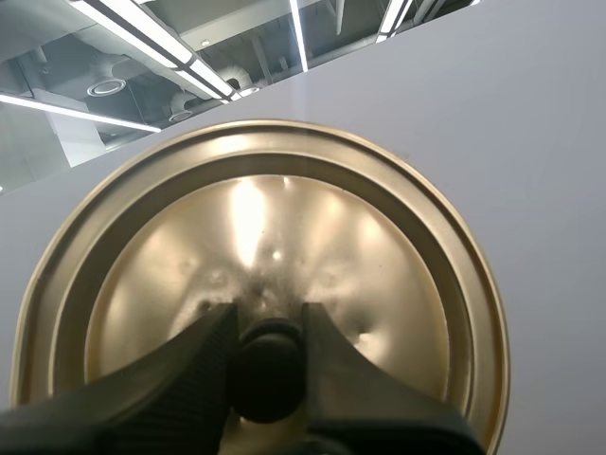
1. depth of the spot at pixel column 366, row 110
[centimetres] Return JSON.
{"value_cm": 35}
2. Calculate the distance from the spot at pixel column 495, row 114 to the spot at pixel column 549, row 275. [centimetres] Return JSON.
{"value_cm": 15}
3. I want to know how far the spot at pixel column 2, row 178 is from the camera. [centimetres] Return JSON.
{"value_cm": 176}
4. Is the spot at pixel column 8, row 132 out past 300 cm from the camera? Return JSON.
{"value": false}
